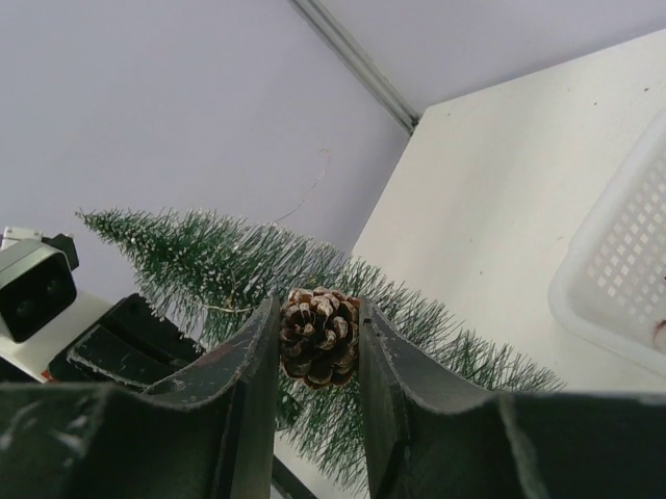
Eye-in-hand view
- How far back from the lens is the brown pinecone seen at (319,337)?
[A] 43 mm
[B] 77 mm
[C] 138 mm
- C
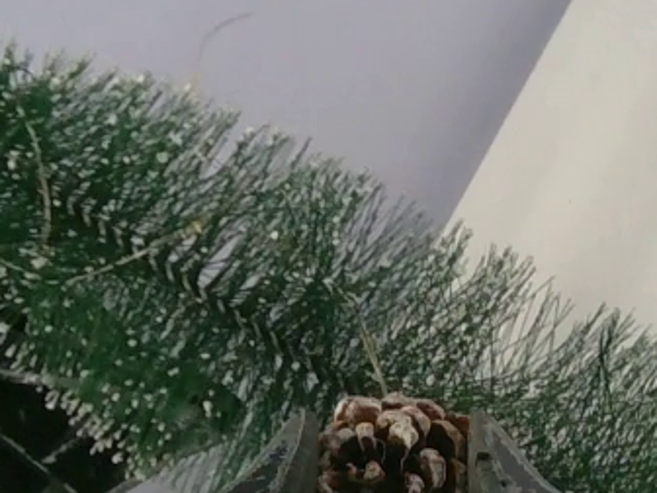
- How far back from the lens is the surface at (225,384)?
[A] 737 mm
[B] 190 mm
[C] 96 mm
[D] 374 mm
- B
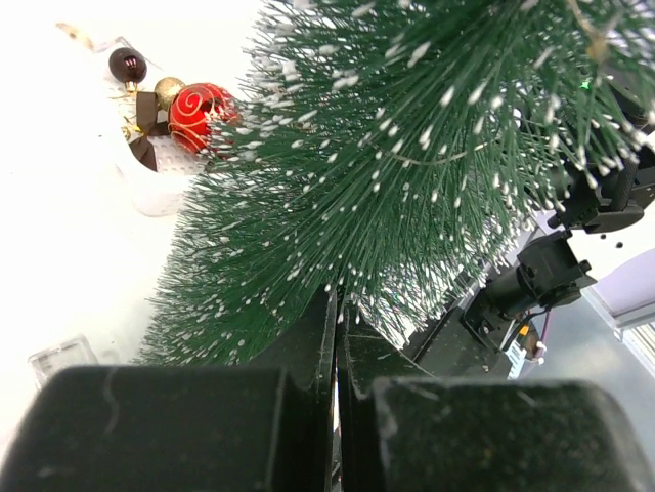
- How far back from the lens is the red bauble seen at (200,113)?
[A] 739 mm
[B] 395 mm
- B
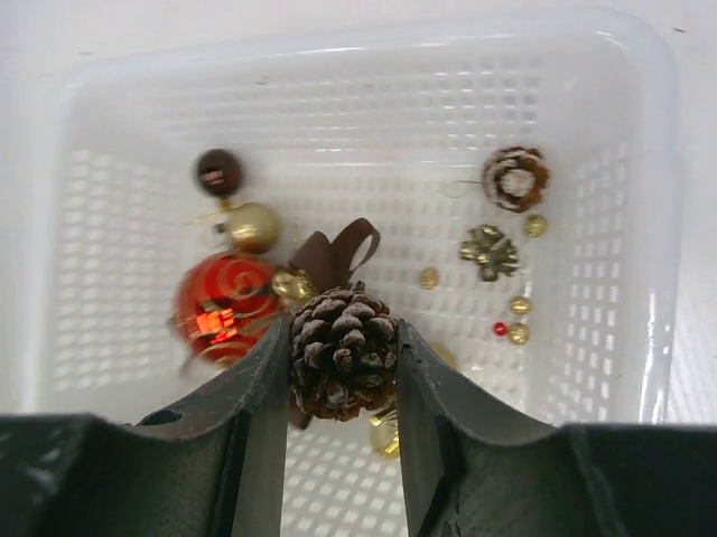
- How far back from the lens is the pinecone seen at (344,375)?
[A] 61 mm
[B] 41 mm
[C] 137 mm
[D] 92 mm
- C
